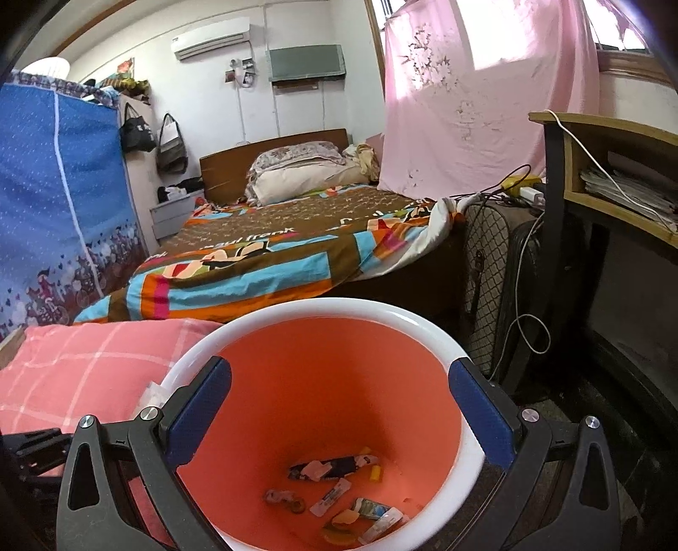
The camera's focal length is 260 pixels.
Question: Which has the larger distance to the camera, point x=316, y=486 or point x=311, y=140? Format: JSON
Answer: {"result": "point x=311, y=140"}

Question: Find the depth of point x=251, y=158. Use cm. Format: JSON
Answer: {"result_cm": 208.4}

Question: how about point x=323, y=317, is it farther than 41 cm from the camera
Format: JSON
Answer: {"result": false}

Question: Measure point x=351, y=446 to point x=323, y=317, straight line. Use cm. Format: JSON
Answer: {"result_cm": 25.9}

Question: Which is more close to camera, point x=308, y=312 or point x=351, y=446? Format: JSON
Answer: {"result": "point x=308, y=312"}

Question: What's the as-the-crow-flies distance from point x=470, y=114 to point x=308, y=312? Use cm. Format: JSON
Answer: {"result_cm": 105.6}

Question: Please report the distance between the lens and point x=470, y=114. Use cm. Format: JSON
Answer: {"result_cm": 79.8}

